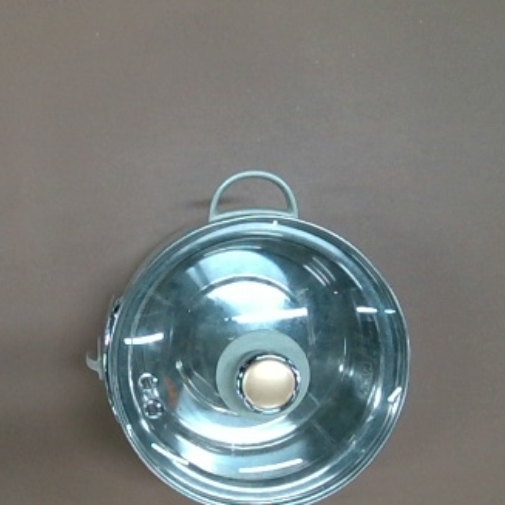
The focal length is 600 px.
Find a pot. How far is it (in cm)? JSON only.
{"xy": [249, 362], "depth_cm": 43.1}
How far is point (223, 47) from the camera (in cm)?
58.0
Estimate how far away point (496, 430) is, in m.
0.616
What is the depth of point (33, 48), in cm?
57.8
